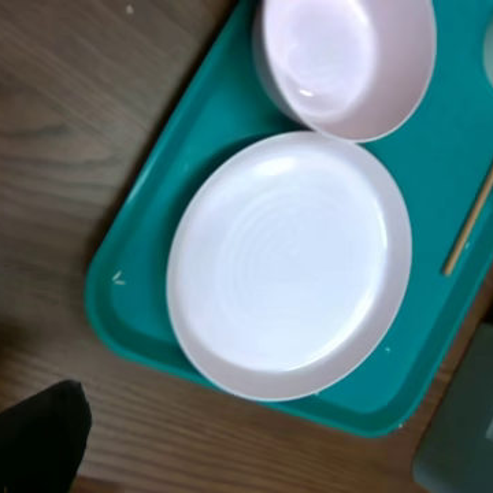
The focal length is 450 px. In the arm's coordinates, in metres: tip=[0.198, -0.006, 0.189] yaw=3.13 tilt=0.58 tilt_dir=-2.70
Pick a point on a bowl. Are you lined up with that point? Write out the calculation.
Bowl: pixel (344, 49)
Where the gripper would land: (129, 241)
Offset right in the image ≈ 0.142 m
Offset up in the image ≈ 0.119 m
Image right, in the arm's axes = (cos(yaw), sin(yaw)) = (cos(3.13), sin(3.13)) = (-1.000, 0.012)
Image up, in the arm's axes = (-sin(yaw), cos(yaw)) = (-0.012, -1.000)
Move = offset right × image right + offset up × image up = 0.142 × (-1.000, 0.012) + 0.119 × (-0.012, -1.000) = (-0.143, -0.117) m
Target = tip + move = (0.198, -0.006) + (-0.143, -0.117) = (0.055, -0.123) m
Distance to move = √((-0.143)² + (-0.117)²) = 0.185 m
Lined up (within 0.02 m)? 0.185 ≥ 0.02, so no
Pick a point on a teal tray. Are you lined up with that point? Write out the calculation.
Teal tray: pixel (438, 152)
Where the gripper would land: (129, 241)
Offset right in the image ≈ 0.244 m
Offset up in the image ≈ 0.052 m
Image right, in the arm's axes = (cos(yaw), sin(yaw)) = (cos(3.13), sin(3.13)) = (-1.000, 0.012)
Image up, in the arm's axes = (-sin(yaw), cos(yaw)) = (-0.012, -1.000)
Move = offset right × image right + offset up × image up = 0.244 × (-1.000, 0.012) + 0.052 × (-0.012, -1.000) = (-0.245, -0.049) m
Target = tip + move = (0.198, -0.006) + (-0.245, -0.049) = (-0.047, -0.055) m
Distance to move = √((-0.245)² + (-0.049)²) = 0.250 m
Lined up (within 0.02 m)? 0.250 ≥ 0.02, so no
